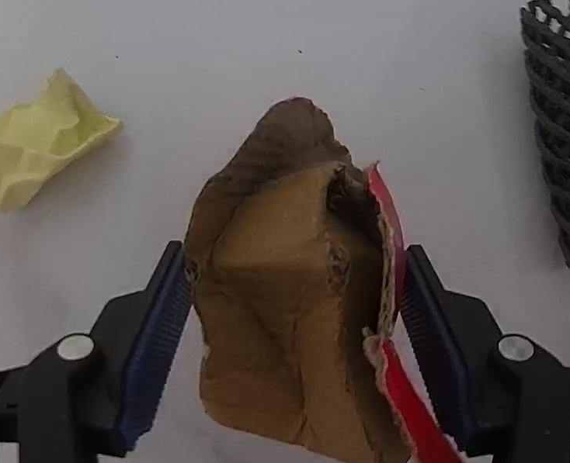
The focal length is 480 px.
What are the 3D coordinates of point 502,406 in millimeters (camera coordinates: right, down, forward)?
(34, 30, 69)

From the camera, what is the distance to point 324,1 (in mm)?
189

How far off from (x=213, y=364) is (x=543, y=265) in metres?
0.132

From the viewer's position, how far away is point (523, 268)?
16.9 centimetres

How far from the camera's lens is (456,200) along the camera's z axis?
0.568ft

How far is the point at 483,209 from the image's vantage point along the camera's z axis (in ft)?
0.567

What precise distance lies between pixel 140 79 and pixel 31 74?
52 millimetres

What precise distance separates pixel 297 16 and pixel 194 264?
0.421ft

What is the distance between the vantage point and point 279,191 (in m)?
0.103

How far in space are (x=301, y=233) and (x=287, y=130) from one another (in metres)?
0.024

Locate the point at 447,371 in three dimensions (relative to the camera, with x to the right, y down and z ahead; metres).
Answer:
(0.028, 0.025, 0.079)

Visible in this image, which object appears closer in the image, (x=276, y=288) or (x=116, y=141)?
(x=276, y=288)

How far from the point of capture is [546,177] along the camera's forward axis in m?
0.160

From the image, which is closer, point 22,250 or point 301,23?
point 22,250

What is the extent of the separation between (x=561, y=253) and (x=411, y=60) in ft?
0.333

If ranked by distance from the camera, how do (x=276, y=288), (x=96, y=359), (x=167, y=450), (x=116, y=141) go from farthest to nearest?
(x=116, y=141) > (x=167, y=450) > (x=276, y=288) > (x=96, y=359)

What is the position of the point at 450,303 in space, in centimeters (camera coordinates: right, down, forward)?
(3.2, 1.5, 9.0)

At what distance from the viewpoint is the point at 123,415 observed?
0.229 feet

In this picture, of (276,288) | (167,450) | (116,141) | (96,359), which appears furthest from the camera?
(116,141)

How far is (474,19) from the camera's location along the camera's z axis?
0.622ft

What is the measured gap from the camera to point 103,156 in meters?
0.173

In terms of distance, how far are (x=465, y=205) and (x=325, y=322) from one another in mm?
102

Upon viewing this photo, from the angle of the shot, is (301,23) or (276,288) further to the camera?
(301,23)
